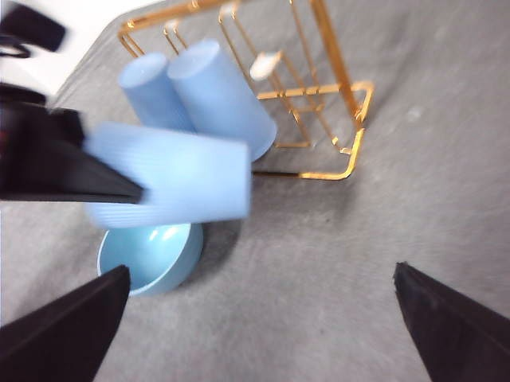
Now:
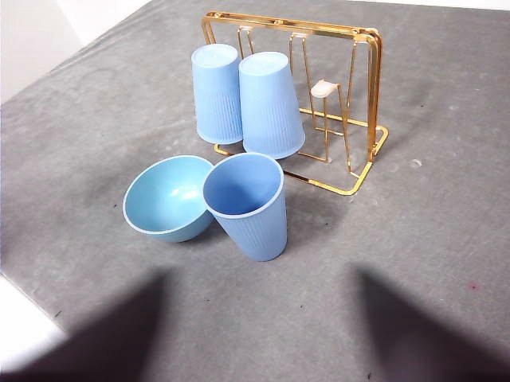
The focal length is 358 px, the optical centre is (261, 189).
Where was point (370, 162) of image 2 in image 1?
[359, 131]
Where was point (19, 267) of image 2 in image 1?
hidden
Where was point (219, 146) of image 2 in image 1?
hidden
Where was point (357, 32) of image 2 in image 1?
out of view
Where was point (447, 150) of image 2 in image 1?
[446, 88]
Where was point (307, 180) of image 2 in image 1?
[295, 174]
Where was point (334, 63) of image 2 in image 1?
[293, 32]
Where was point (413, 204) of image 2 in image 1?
[423, 166]
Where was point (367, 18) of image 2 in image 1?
out of view
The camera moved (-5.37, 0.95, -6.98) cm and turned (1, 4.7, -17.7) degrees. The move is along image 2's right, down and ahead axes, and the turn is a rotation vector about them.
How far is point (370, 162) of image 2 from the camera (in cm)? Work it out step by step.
In image 1: (359, 131)
Lens distortion: small
Corrected for the turn = (359, 131) rotated by (-1, -4.7, 17.7) degrees = (340, 166)
Disparity in x = 340 - 370 = -30 px
Pixels from centre = 340 - 261 = 79 px
Depth = (focal length * move right - pixels from centre * move ahead) / disparity = (358 * (-5.37) - 79 * (-6.98)) / (-30) = (-1922.46 - (-551.42)) / (-30) = -1371.04 / (-30) = 45.7 cm
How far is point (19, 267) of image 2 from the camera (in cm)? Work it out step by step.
In image 1: hidden, so can't triangulate
Depth: about 47.9 cm
